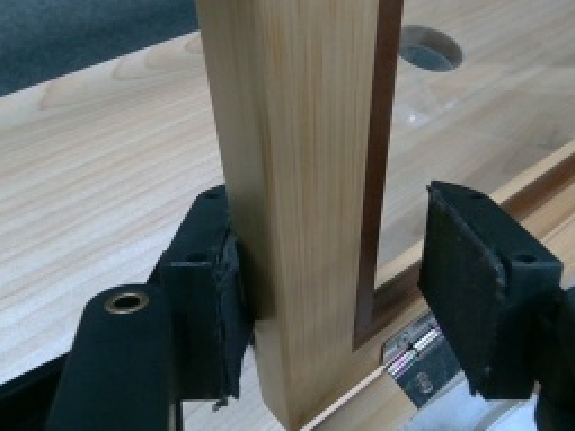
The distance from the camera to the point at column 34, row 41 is 127 cm.
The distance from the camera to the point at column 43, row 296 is 20 cm.
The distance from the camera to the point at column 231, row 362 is 9 cm.
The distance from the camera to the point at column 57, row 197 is 22 cm.
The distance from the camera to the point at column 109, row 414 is 5 cm.
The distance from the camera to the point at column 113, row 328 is 7 cm.
